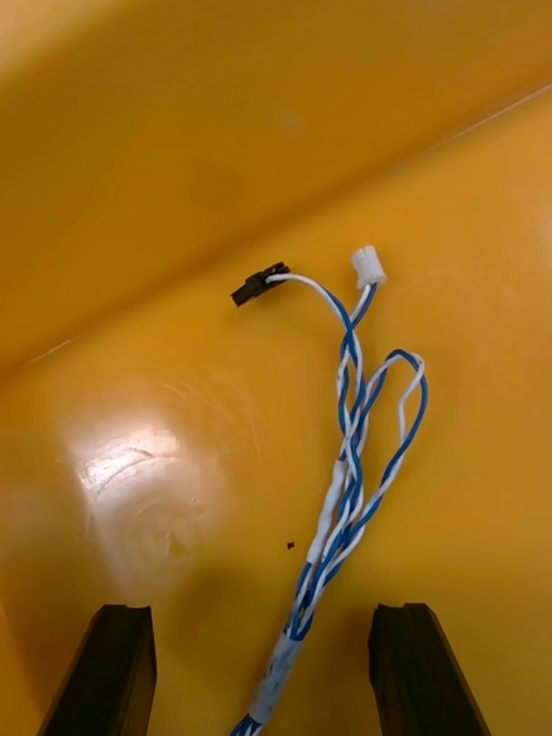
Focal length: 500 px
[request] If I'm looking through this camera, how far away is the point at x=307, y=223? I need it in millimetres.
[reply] 118 millimetres
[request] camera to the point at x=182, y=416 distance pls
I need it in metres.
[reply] 0.120 metres
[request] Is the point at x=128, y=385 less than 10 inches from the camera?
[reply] Yes
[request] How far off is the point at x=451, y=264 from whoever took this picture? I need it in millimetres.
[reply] 112 millimetres
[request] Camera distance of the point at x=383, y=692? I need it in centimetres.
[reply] 8.9 centimetres
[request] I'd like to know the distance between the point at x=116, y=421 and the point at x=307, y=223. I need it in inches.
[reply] 2.6 inches
